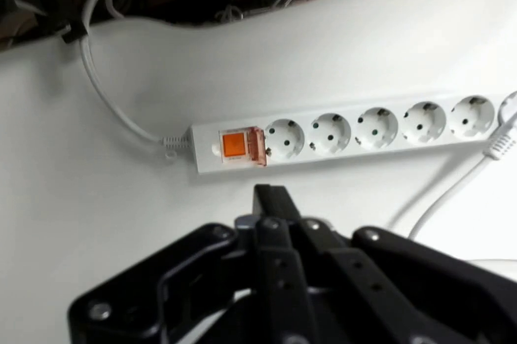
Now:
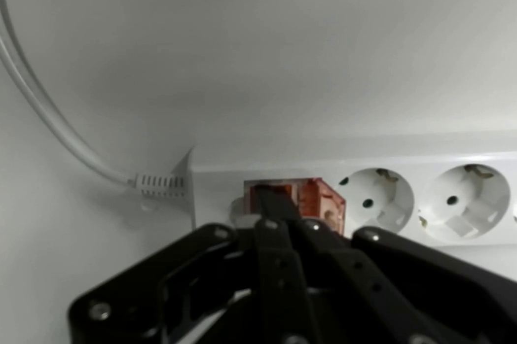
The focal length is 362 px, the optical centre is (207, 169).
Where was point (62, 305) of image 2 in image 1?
[118, 227]
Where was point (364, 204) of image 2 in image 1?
[285, 143]
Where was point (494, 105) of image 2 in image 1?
[351, 88]
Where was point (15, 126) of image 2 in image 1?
[94, 116]
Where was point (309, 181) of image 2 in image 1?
[252, 130]
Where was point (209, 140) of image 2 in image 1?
[201, 117]
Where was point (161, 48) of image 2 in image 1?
[173, 69]
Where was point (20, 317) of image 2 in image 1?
[92, 237]
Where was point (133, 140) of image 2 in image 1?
[159, 120]
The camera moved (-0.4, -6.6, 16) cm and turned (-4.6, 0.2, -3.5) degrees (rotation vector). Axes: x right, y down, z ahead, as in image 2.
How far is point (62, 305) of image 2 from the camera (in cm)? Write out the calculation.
Same point in image 1: (118, 227)
Lens distortion: small
With the camera's turn undone = (118, 227) rotated by (4.6, -0.2, 3.5) degrees = (115, 192)
Parallax in y = 192 - 305 = -113 px
Pixels from centre = 192 - 169 = 23 px
Depth = (focal length * move down - pixels from centre * move ahead) / parallax = (362 * (-6.6) - 23 * 16) / (-113) = (-2389.2 - 368) / (-113) = -2757.2 / (-113) = 24.4 cm
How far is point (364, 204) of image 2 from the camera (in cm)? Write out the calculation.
Same point in image 1: (285, 143)
Lens distortion: small
With the camera's turn undone = (285, 143) rotated by (4.6, -0.2, 3.5) degrees = (287, 118)
Parallax in y = 118 - 204 = -86 px
Pixels from centre = 118 - 169 = -51 px
Depth = (focal length * move down - pixels from centre * move ahead) / parallax = (362 * (-6.6) - (-51) * 16) / (-86) = (-2389.2 - (-816)) / (-86) = -1573.2 / (-86) = 18.3 cm
